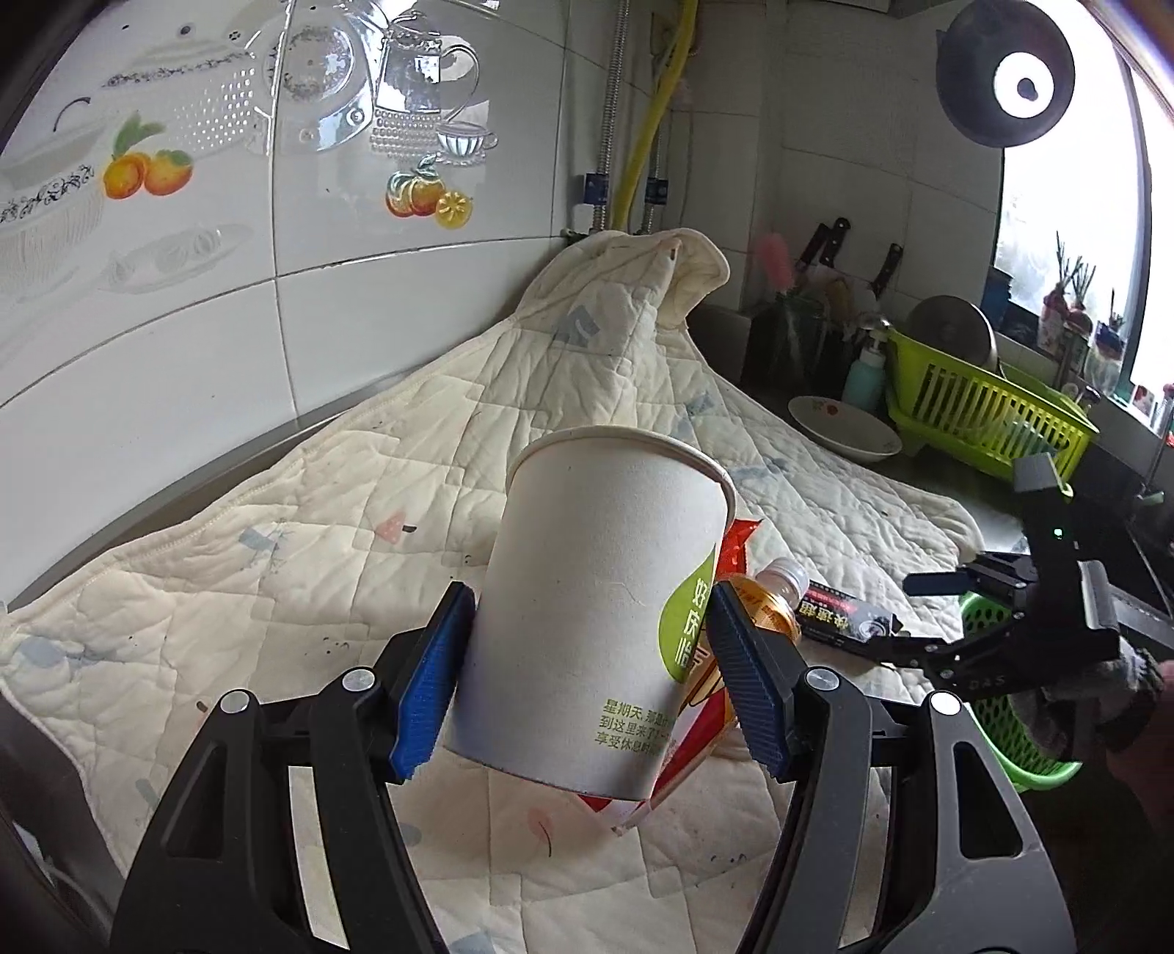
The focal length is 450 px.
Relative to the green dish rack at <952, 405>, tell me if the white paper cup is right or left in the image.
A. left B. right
A
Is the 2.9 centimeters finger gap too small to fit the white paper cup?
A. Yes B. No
A
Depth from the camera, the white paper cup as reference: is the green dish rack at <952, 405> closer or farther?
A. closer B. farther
B
